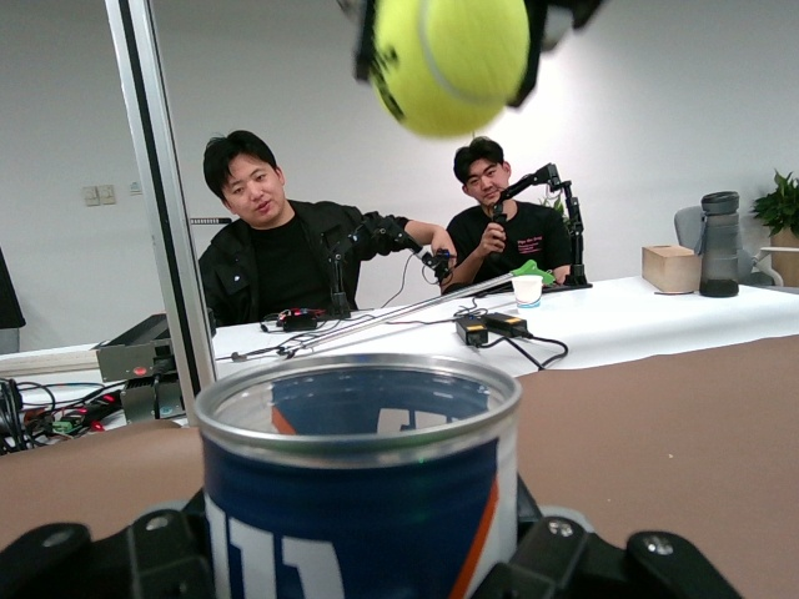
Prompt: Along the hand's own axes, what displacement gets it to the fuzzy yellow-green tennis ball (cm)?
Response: Right 3.4 centimetres, up 17.3 centimetres, forward 8.6 centimetres

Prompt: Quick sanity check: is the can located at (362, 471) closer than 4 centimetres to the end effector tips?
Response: Nope

